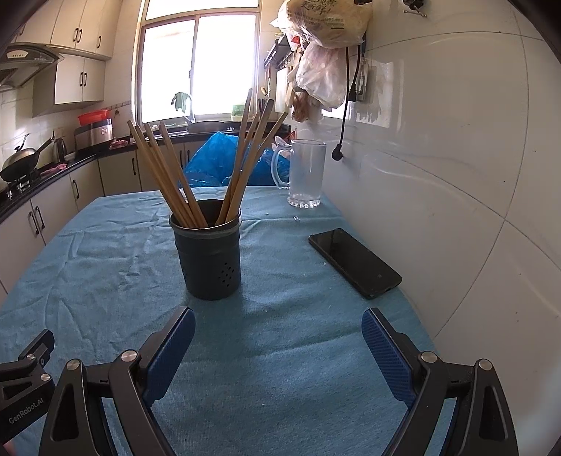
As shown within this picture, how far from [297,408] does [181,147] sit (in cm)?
154.9

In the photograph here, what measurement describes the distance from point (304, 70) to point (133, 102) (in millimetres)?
1836

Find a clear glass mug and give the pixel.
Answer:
[306, 173]

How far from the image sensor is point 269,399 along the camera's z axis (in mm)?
152

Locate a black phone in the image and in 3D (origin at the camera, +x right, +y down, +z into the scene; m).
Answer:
[354, 262], at (0.113, 0.052, 0.329)

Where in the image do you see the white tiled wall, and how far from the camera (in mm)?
(465, 176), 267 mm

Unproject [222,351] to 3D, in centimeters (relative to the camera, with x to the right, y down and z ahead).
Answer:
(-5.8, 12.2, 19.4)

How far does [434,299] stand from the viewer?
338 mm

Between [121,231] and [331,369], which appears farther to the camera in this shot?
[121,231]

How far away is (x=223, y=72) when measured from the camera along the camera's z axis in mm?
1644

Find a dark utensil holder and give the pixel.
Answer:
(209, 257)

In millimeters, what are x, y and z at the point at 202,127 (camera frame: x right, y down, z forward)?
(-535, -711, 1392)

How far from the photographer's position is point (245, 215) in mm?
456

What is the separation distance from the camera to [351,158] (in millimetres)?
657

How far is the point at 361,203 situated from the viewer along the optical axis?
62.0 centimetres

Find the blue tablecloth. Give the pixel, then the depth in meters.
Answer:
[282,359], 0.191 meters

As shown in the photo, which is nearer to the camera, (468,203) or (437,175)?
(468,203)

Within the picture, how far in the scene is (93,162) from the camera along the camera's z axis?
1.16m

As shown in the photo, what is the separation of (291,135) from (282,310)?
4.260ft

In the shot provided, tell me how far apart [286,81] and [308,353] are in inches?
64.05

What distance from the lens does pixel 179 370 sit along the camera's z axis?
0.17m

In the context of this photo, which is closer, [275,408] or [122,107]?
[275,408]
